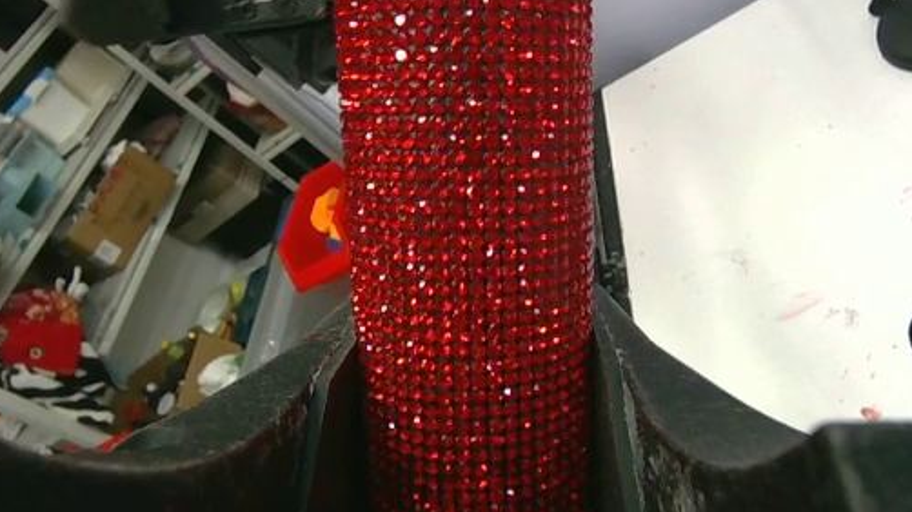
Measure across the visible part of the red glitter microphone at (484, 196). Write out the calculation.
True size ≈ 3.4 cm
Endpoints: (349, 196), (589, 196)
Size in pixels = 589 - 349 = 240 px
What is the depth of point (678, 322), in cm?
59.4
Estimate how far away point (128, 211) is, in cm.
221.0
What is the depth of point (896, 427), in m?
0.034
